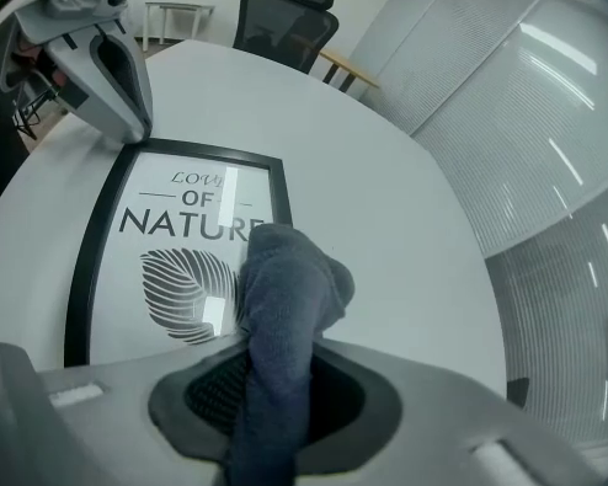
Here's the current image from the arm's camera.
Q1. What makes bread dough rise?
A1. Yeast, usually.

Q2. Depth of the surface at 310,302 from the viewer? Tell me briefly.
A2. Its depth is about 9.2 cm.

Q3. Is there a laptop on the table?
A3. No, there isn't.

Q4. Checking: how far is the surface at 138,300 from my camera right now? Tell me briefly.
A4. I'd estimate 8.3 cm.

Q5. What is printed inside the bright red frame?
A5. The frame is actually black, and it holds a print with the words "Love of Nature" and a leaf design.

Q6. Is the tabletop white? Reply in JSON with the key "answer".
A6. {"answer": "yes"}

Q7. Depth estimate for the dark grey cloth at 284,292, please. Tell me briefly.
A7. It's about 9.0 cm away.

